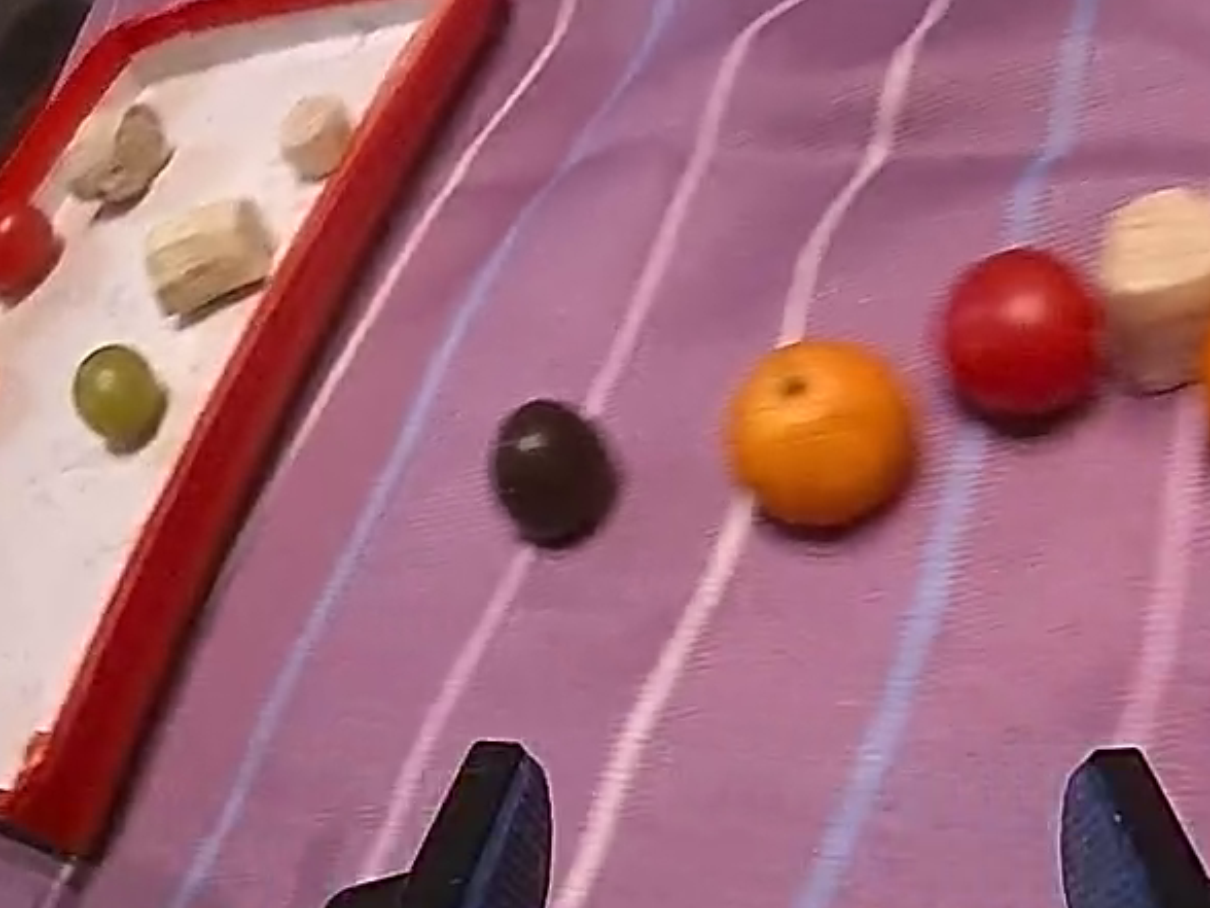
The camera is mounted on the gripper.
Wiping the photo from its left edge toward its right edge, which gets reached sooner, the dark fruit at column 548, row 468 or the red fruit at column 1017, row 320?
The dark fruit
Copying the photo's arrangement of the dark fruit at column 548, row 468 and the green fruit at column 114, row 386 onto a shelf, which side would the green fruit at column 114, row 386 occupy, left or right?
Left
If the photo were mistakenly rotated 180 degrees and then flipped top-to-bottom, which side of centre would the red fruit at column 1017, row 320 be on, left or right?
Left
